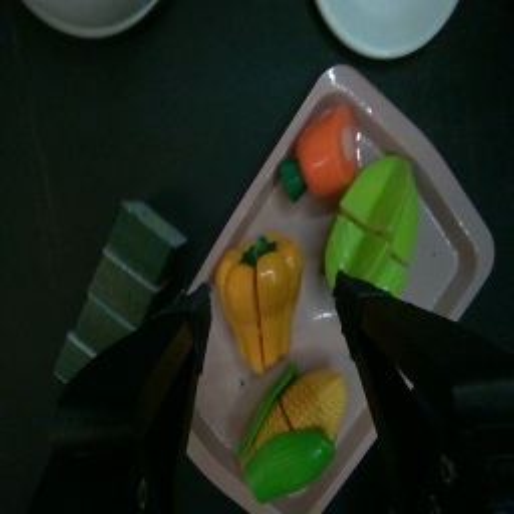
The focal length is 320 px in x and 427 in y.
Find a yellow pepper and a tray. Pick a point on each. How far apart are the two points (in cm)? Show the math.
Yellow pepper: pixel (258, 282), depth ≈ 16.8 cm
Tray: pixel (454, 258), depth ≈ 21.4 cm
Difference in the image plane ≈ 13.5 cm
Depth difference = 21.4 - 16.8 = 4.6 cm
Total distance = √(difference in the image plane² + depth difference²) = √(13.5² + 4.6²) = 14.3 cm
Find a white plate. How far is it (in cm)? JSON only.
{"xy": [380, 29], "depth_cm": 19.6}
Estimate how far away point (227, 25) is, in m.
0.199
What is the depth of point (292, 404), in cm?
20.4
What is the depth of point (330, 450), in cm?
19.8
